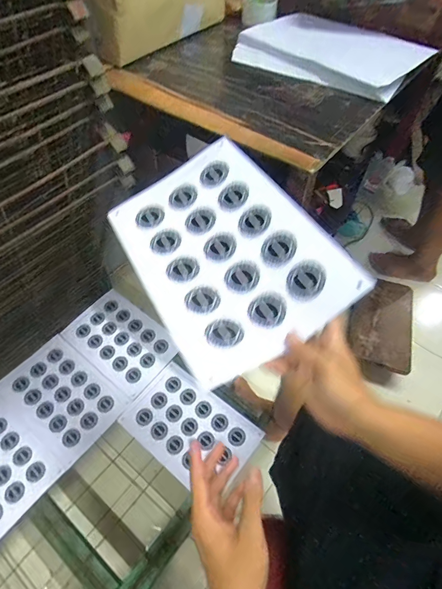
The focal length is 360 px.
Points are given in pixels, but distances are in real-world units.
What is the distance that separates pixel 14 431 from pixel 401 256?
5.188ft

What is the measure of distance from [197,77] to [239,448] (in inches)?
32.91

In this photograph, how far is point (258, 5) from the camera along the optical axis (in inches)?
35.86

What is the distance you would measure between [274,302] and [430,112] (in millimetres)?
1474

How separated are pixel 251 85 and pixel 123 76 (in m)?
0.256

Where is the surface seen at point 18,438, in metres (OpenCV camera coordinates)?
(-0.516, 0.369, 0.909)

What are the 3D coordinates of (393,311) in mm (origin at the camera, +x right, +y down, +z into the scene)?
(568, 57, 1175)

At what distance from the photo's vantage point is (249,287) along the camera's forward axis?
0.431 metres

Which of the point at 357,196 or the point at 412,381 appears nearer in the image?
the point at 412,381

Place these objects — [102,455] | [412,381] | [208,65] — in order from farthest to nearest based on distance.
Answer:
[412,381]
[102,455]
[208,65]

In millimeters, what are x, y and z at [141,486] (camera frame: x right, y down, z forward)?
(-209, 507, 940)

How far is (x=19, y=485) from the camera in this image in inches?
33.23

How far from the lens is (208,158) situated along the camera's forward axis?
1.781ft

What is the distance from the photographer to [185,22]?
80.0 centimetres

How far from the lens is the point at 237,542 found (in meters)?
0.326

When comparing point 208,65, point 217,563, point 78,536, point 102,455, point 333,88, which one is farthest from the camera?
point 102,455

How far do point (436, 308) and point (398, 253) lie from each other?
0.955 feet

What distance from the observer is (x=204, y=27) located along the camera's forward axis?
0.844 m

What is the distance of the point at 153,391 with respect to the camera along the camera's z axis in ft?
3.216

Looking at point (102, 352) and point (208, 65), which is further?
point (102, 352)

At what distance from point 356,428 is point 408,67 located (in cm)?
80.3

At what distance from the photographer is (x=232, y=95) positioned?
659 millimetres

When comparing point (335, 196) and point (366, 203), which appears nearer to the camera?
point (335, 196)
